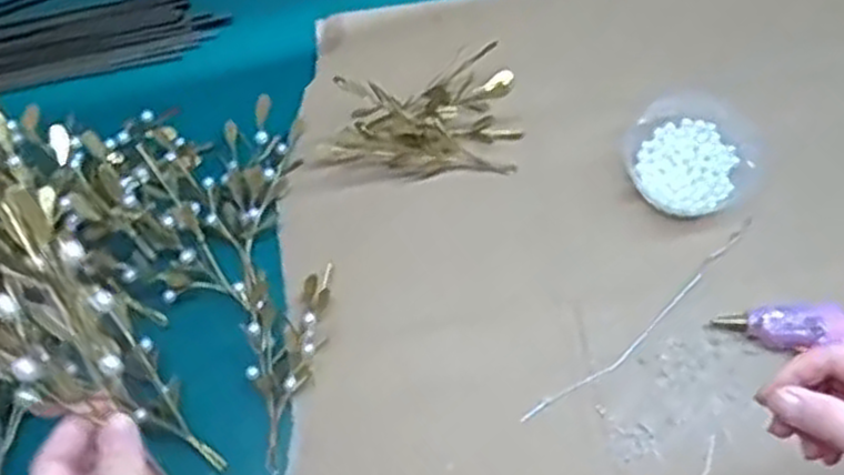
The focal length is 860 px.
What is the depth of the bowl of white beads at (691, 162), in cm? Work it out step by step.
Opposite edges: (621, 147), (760, 147)
True size ~ 11.5 cm
Size in the image = 760 - 621 = 139 px
Depth = focal length * true size / size in the image = 860 * 11.5 / 139 = 71.2 cm
